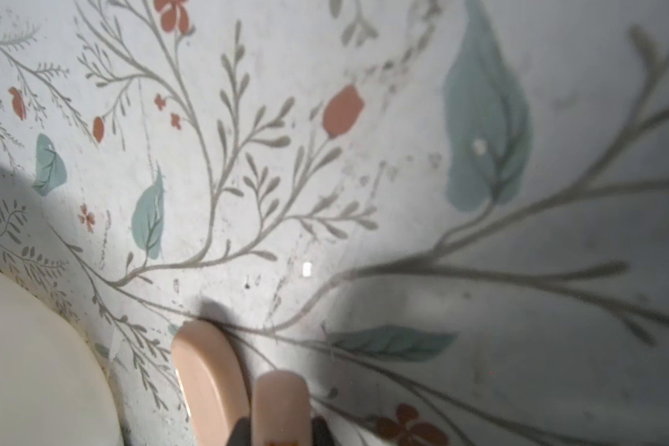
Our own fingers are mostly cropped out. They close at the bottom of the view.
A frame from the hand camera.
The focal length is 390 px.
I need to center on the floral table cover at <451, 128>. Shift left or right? right
